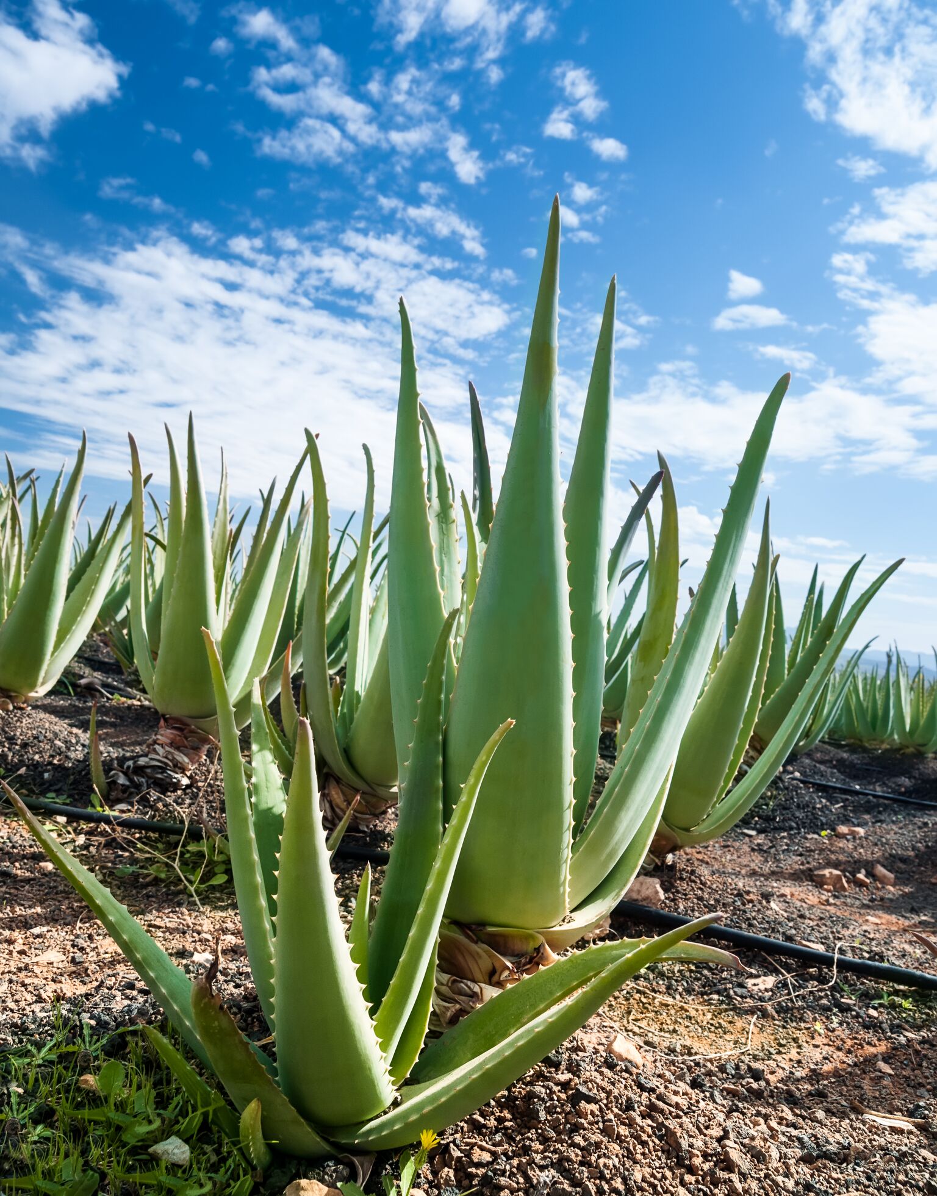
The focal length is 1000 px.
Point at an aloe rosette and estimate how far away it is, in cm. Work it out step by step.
Location: (543, 651)
Edges: (549, 938), (556, 202)
Size in the image = √((556 - 549)² + (938 - 202)²) = 736 px
Actual size ≈ 61.0 cm
Depth = focal length × actual size / size in the image = 1000 × 61.0 / 736 = 82.9 cm
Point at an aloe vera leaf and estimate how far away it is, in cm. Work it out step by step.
Location: (522, 668)
Edges: (504, 924), (558, 207)
Size in the image = √((558 - 504)² + (924 - 207)²) = 719 px
Actual size ≈ 57.0 cm
Depth = focal length × actual size / size in the image = 1000 × 57.0 / 719 = 79.3 cm
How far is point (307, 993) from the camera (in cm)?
66.7
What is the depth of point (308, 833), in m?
0.644
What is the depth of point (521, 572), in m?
0.779
